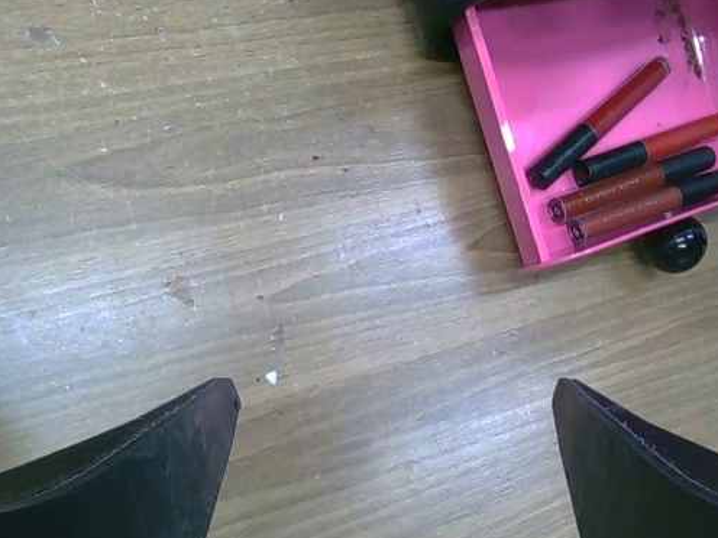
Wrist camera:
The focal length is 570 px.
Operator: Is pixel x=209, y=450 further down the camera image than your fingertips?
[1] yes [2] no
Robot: 1
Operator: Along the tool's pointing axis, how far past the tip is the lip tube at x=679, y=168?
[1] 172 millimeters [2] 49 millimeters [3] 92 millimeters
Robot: 1
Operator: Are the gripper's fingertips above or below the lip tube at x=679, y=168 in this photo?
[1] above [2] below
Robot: 2
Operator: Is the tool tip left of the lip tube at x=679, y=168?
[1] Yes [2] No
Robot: 1
